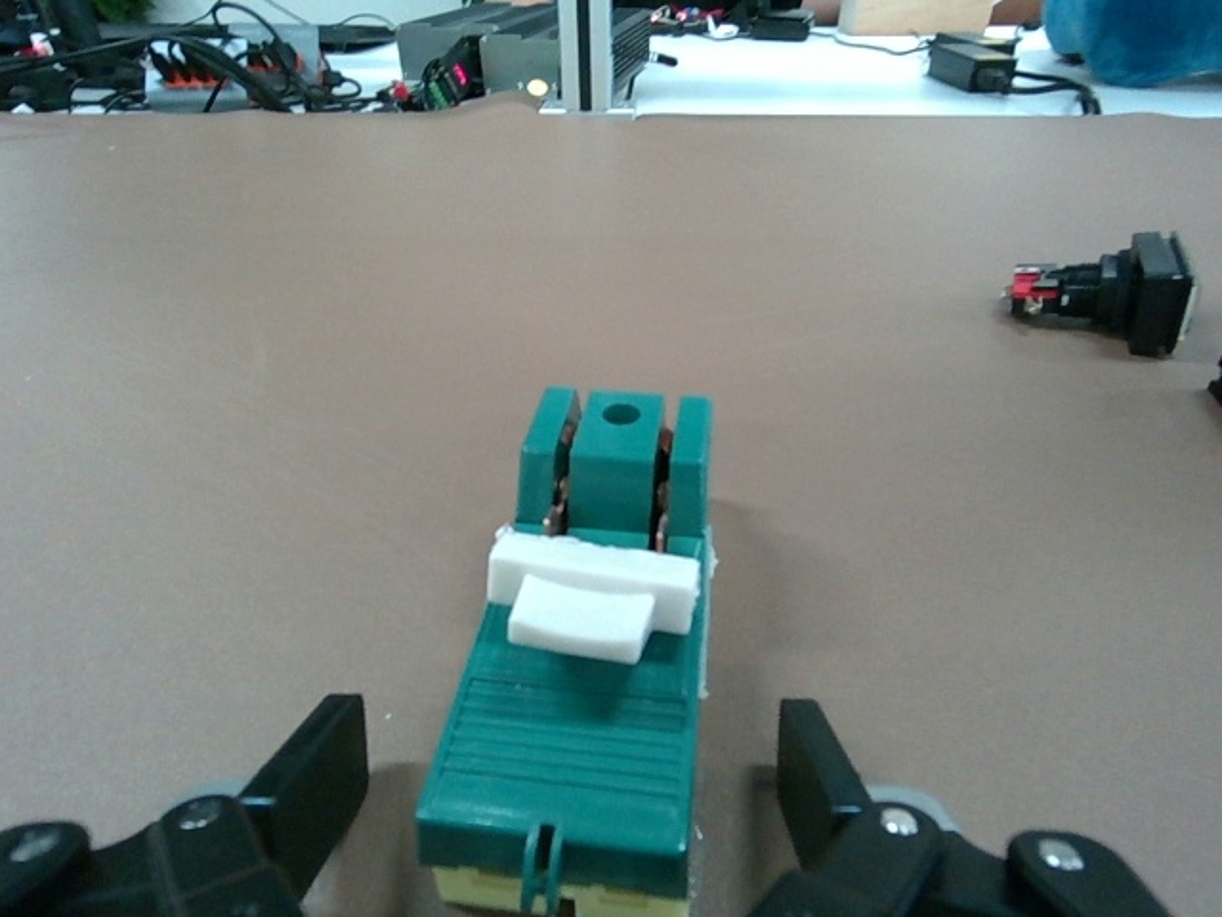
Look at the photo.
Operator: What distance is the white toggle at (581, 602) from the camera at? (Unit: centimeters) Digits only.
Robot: 12.9
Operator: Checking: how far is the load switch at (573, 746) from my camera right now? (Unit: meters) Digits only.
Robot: 0.123
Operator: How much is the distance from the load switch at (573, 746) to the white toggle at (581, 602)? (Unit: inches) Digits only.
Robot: 0.9
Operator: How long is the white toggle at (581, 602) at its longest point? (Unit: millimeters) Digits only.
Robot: 38
